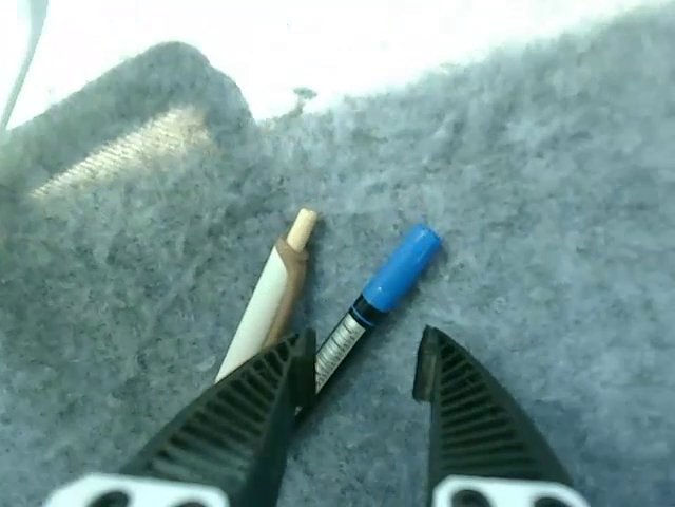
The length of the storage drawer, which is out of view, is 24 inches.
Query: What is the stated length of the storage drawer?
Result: 24 inches
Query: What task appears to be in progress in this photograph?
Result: A gripper appears to be positioned to pick up a pen-like object from a fabric surface.
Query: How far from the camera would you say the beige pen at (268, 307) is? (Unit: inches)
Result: 5.6 in
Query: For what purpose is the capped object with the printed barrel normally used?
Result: It is normally used for writing or marking.
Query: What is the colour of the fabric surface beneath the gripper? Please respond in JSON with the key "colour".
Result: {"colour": "grey"}
